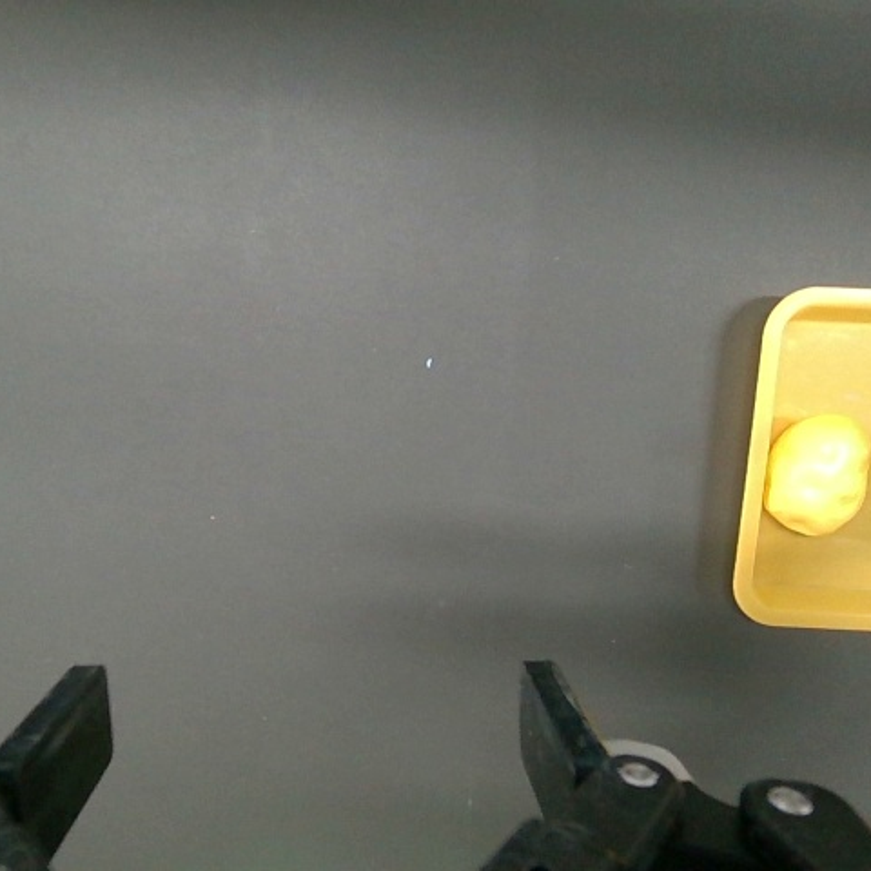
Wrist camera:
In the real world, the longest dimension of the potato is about 3.7in.
